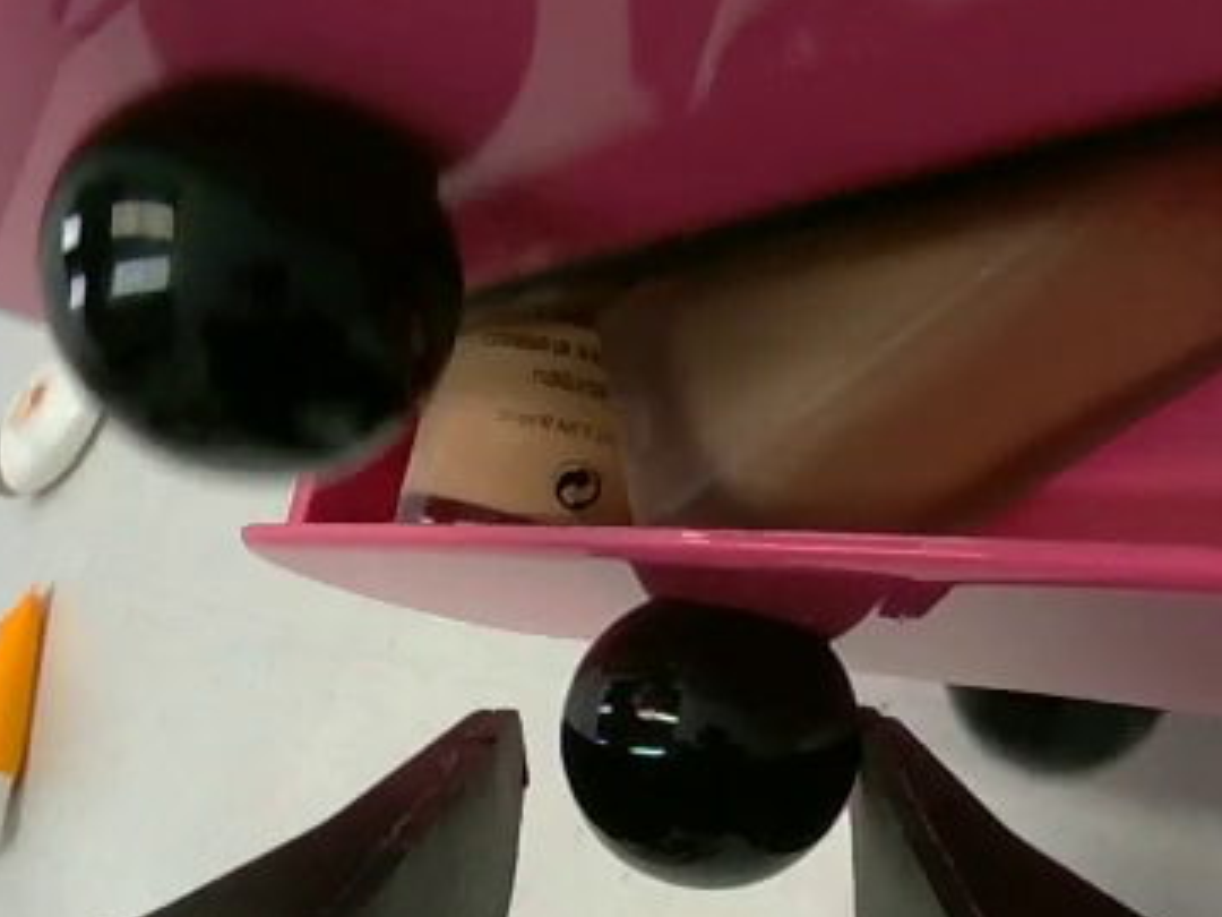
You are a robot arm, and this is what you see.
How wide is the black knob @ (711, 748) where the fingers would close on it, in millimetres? Just about 30 mm.
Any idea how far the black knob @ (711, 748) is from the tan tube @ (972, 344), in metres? Roughly 0.045 m in a straight line.
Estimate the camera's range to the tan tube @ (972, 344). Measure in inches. 4.8 in or so.
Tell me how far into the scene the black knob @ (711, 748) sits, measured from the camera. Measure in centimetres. Its depth is about 12.6 cm.
